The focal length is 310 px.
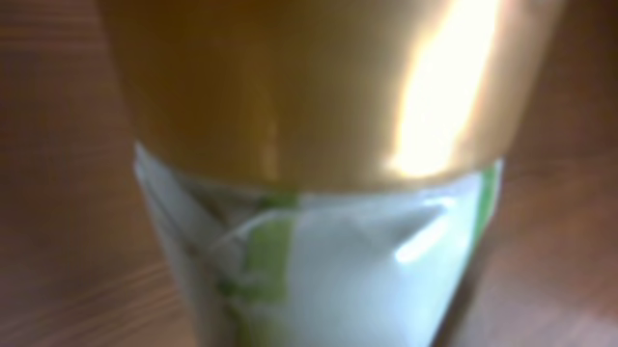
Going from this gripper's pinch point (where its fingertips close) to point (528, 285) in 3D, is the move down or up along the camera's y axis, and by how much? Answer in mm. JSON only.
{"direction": "down", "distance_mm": 112}

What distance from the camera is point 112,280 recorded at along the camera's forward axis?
178 millimetres

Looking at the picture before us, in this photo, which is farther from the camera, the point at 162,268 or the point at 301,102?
the point at 301,102

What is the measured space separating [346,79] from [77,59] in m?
0.187

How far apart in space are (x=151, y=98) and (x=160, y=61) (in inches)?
1.00

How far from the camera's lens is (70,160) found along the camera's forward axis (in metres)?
0.170

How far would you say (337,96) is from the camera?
266mm

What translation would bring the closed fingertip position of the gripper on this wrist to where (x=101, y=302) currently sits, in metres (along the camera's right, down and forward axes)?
(-0.117, 0.039, 0.080)

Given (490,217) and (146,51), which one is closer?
(146,51)

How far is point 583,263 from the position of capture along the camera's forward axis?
1.598 ft

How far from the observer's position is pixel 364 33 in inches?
10.77

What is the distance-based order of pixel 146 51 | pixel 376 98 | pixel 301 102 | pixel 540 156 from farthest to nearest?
1. pixel 540 156
2. pixel 376 98
3. pixel 301 102
4. pixel 146 51

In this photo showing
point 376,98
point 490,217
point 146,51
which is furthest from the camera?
point 490,217

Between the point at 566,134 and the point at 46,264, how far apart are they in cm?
61.5

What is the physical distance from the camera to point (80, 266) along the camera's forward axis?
0.561 feet

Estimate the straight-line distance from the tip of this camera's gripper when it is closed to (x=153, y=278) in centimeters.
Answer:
13.6

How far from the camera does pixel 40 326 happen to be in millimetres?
162

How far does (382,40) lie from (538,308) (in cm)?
40.8

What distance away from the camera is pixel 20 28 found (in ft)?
0.531

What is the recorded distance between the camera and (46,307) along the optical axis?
0.163 metres

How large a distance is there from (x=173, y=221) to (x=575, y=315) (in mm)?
586

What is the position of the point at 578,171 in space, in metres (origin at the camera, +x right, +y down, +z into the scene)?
(0.420, -0.004, 0.484)

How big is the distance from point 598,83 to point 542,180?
0.259 metres

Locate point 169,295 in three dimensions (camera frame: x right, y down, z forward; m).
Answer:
(-0.087, 0.075, 0.192)

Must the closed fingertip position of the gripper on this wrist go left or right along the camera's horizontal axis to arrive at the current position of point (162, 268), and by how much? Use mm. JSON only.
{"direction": "left", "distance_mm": 90}

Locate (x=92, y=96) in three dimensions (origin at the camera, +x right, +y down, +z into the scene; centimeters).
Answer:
(-12.4, -4.4, 17.6)

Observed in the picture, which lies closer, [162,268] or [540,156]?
[162,268]
